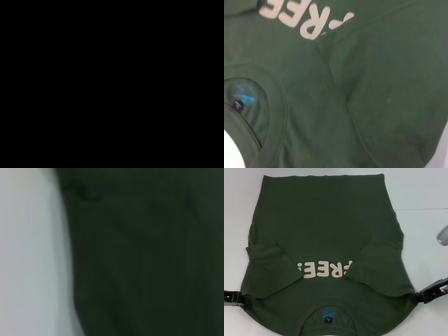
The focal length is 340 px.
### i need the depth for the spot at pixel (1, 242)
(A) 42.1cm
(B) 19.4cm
B

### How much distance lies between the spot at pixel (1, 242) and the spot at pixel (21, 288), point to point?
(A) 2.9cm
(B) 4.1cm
A

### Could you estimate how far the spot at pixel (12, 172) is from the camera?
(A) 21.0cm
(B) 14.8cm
A

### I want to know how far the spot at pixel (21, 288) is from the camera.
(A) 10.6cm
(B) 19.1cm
B

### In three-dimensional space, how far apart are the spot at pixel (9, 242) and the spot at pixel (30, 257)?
1.4cm

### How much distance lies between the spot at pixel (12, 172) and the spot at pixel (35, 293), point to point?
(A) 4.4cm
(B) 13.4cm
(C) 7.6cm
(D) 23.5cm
C

